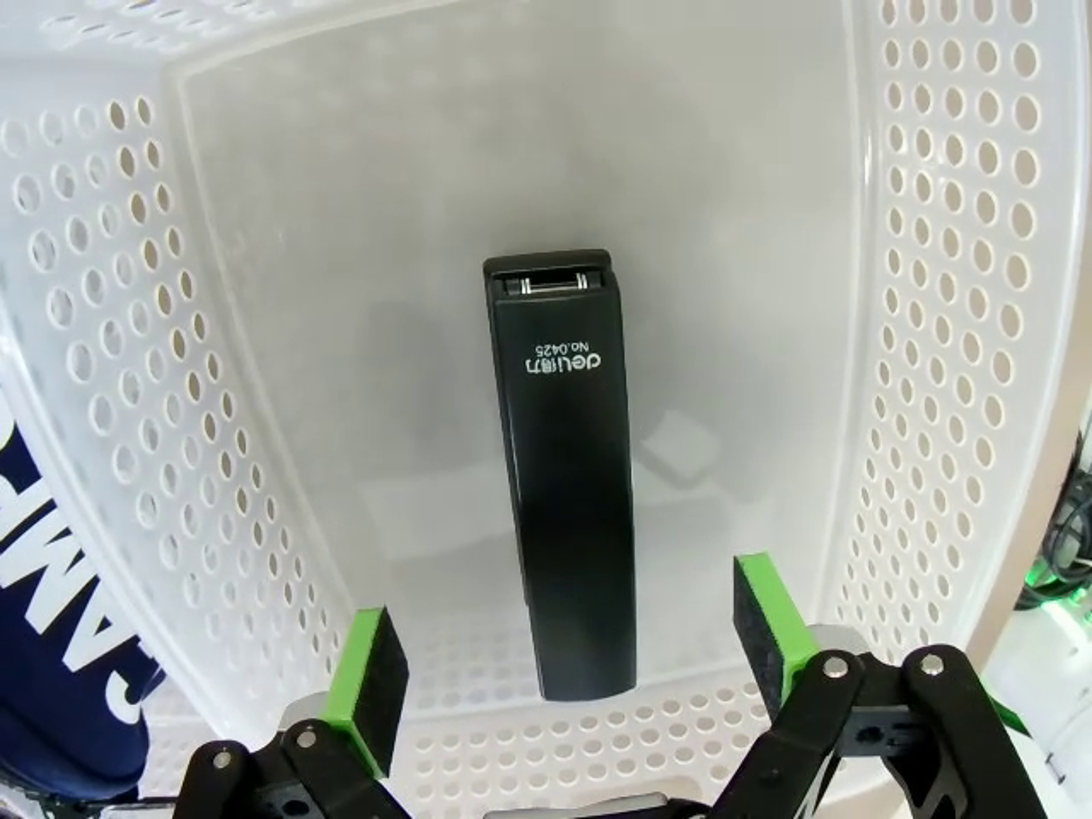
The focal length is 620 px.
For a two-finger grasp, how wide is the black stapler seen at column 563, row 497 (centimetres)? approximately 2.8 cm
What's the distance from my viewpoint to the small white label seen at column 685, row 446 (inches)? approximately 7.5 in
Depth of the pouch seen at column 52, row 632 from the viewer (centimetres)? approximately 14.3 cm
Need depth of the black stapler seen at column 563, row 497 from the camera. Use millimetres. approximately 139 mm
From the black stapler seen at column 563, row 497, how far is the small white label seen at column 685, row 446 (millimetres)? approximately 66 mm
